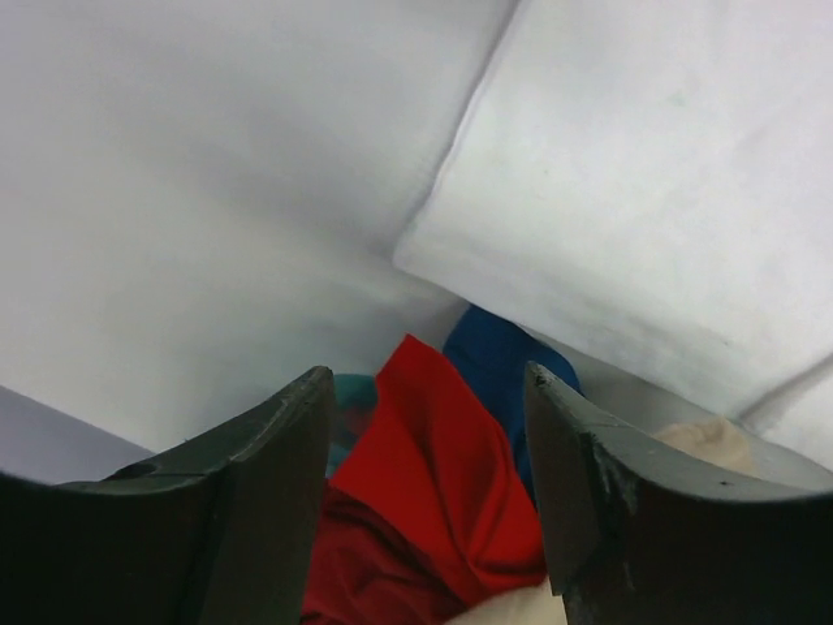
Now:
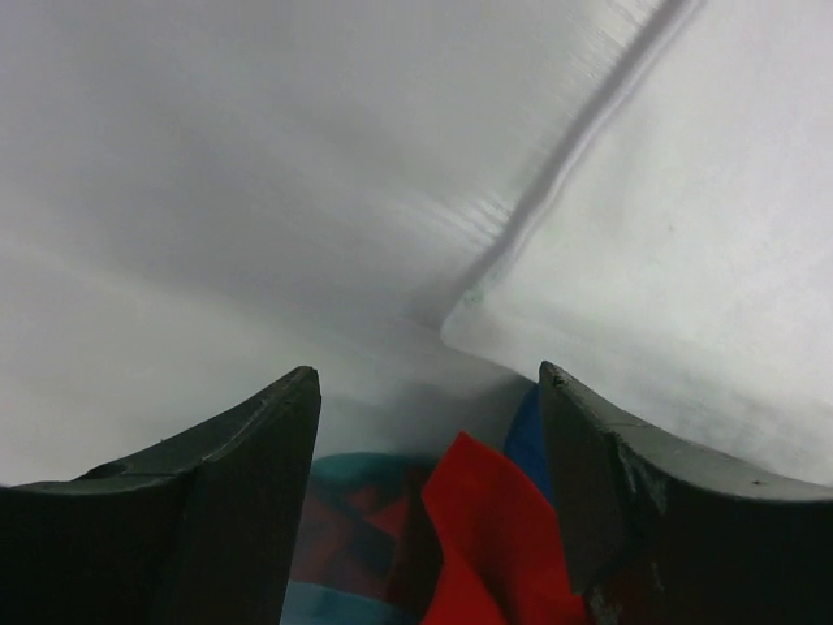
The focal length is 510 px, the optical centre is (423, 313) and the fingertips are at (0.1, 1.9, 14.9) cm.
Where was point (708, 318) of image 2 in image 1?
[592, 247]
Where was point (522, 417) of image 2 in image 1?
[460, 329]
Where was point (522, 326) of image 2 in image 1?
[451, 254]
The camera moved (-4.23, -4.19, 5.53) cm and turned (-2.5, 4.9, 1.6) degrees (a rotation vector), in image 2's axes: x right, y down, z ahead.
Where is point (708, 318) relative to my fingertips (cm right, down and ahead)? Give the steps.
Same point in image 1: (592, 247)
Lens distortion: small
With the camera's turn undone = (592, 247) rotated by (2.5, -4.9, -1.6) degrees = (544, 222)
Disparity in x = 544 − 708 = -164 px
Pixels from centre = 544 − 423 = 121 px
Depth = (focal length × move right − pixels from centre × move ahead) ÷ disparity = (510 × (-4.23) − 121 × 5.53) ÷ (-164) = (-2157.3 − 669.13) ÷ (-164) = -2826.43 ÷ (-164) = 17.2 cm
Right of the camera = (x − centre x) × depth ÷ focal length = (708 − 423) × 17.2 ÷ 510 = 9.6 cm
Down from the camera = (y − centre y) × depth ÷ focal length = (318 − 313) × 17.2 ÷ 510 = 0.2 cm
From the fingertips = (right, down, depth) − fingertips = (9.6, 0.2, 17.2) − (0.1, 1.9, 14.9) = (9.5, -1.7, 2.3) cm
Would the fingertips close on that exact spot? no
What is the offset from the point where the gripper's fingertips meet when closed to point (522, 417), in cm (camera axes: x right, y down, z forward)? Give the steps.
Same point in image 1: (460, 329)
Lens distortion: small
With the camera's turn undone = (460, 329) rotated by (2.5, -4.9, -1.6) degrees = (416, 306)
Disparity in y = 306 − 417 = -111 px
Pixels from centre = 306 − 313 = -7 px
Depth = (focal length × move down − pixels from centre × move ahead) ÷ disparity = (510 × (-4.19) − (-7) × 5.53) ÷ (-111) = (-2136.9 − (-38.71)) ÷ (-111) = -2098.19 ÷ (-111) = 18.9 cm
Right of the camera = (x − centre x) × depth ÷ focal length = (522 − 423) × 18.9 ÷ 510 = 3.7 cm
Down from the camera = (y − centre y) × depth ÷ focal length = (417 − 313) × 18.9 ÷ 510 = 3.9 cm
From the fingertips = (right, down, depth) − fingertips = (3.7, 3.9, 18.9) − (0.1, 1.9, 14.9) = (3.6, 2.0, 4.0) cm
Would the fingertips close on that exact spot? no
